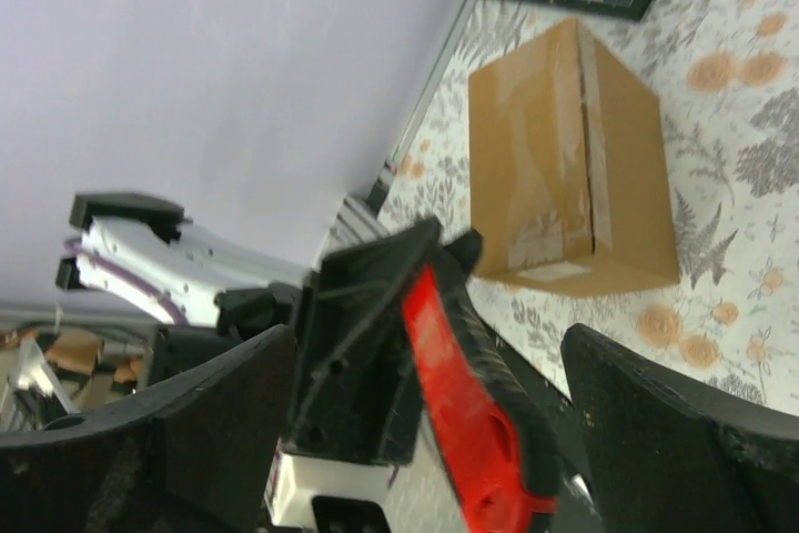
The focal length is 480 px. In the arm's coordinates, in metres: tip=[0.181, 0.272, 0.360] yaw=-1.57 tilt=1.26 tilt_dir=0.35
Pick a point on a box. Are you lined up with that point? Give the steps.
Box: pixel (569, 182)
Spot straight below the gripper: (752, 363)
Error right in the image ≈ -0.059 m
Error up in the image ≈ 0.127 m
Image right, in the arm's axes = (cos(yaw), sin(yaw)) = (cos(-1.57), sin(-1.57)) = (0.001, -1.000)
Image up, in the arm's axes = (-sin(yaw), cos(yaw)) = (1.000, 0.001)
Move = error right × image right + error up × image up = -0.059 × (0.001, -1.000) + 0.127 × (1.000, 0.001) = (0.127, 0.059) m
Target = tip + move = (0.181, 0.272) + (0.127, 0.059) = (0.308, 0.331) m
Distance to move = √(0.127² + 0.059²) = 0.140 m
Lined up (within 0.02 m)? 0.140 ≥ 0.02, so no
